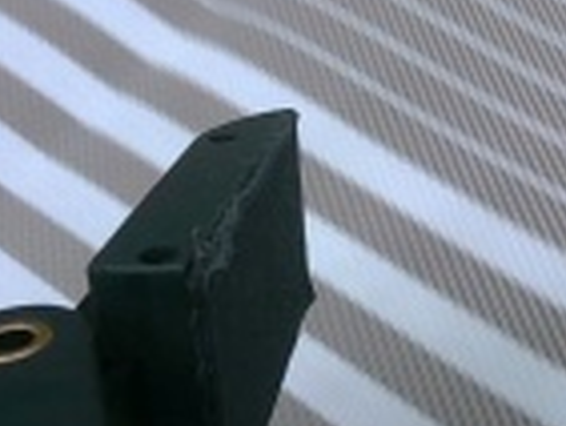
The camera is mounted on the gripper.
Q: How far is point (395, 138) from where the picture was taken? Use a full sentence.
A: The distance between the lens and point (395, 138) is 8.2 inches.
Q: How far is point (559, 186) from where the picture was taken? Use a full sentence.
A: The distance between the lens and point (559, 186) is 7.5 inches.
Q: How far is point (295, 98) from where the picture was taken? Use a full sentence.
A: The distance between the lens and point (295, 98) is 8.6 inches.
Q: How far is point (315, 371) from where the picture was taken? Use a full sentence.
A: The distance between the lens and point (315, 371) is 7.1 inches.
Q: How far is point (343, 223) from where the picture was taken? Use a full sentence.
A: The distance between the lens and point (343, 223) is 7.8 inches.
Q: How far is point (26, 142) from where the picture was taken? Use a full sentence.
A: The distance between the lens and point (26, 142) is 9.0 inches.
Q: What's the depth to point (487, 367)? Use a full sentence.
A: The estimated depth of point (487, 367) from the camera is 6.8 inches.
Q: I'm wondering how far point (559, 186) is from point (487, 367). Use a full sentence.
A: Going straight from point (487, 367) to point (559, 186) covers 1.8 inches.
